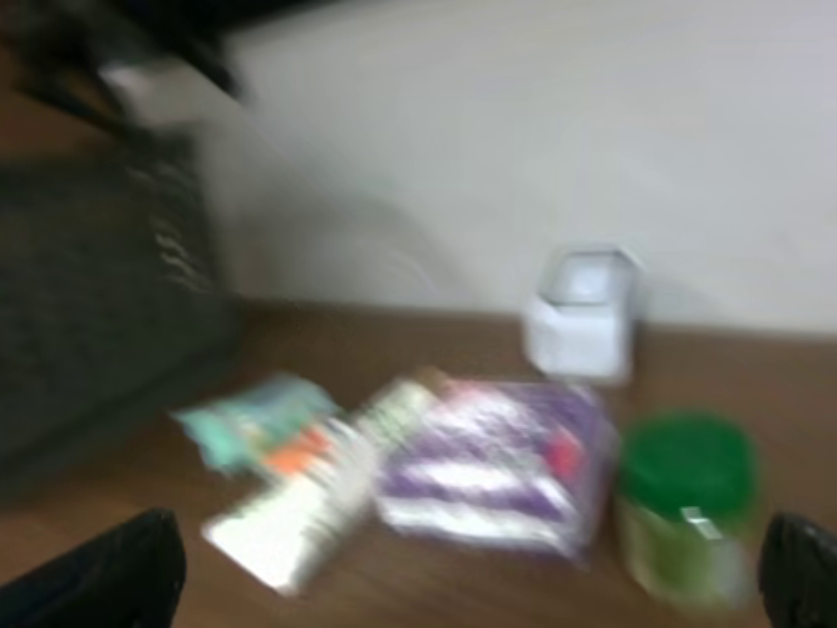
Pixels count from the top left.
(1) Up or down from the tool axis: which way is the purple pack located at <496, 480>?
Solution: down
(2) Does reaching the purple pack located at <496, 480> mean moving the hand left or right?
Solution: right
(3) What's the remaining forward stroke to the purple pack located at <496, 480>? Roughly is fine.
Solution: approx. 21 cm
